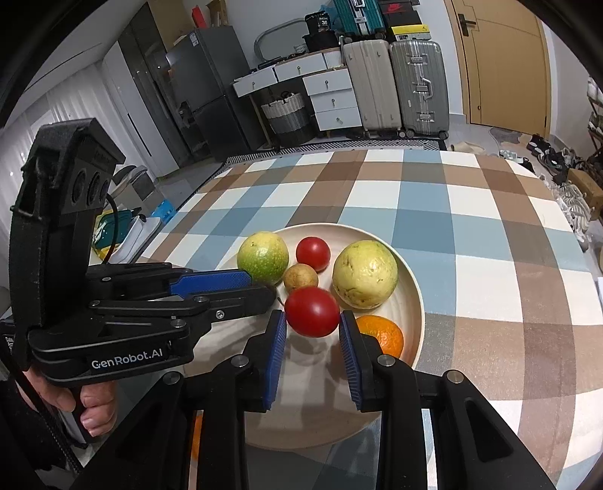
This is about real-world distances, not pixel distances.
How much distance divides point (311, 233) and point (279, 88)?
2.240m

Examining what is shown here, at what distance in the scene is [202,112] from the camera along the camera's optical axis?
1698 mm

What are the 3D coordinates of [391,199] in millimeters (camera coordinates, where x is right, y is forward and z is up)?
(96, 265, 75)

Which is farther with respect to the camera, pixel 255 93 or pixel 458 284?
pixel 255 93

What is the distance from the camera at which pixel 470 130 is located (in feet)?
4.304

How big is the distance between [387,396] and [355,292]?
0.089 meters

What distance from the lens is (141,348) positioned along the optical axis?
6.4 centimetres

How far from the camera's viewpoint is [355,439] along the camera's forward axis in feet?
0.380

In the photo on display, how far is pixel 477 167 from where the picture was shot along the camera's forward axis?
0.875 feet

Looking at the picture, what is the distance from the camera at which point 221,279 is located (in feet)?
0.515

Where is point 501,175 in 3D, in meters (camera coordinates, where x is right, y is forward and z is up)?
(0.284, 0.242, 0.128)

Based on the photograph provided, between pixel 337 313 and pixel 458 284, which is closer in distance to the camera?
pixel 337 313

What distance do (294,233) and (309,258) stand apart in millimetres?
45

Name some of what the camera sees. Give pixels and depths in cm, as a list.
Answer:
- plate (415,302): 14.7 cm

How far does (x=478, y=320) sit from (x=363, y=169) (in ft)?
0.888

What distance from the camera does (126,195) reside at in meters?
0.992

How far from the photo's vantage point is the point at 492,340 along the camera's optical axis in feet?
0.416

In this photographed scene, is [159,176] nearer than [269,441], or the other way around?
[269,441]
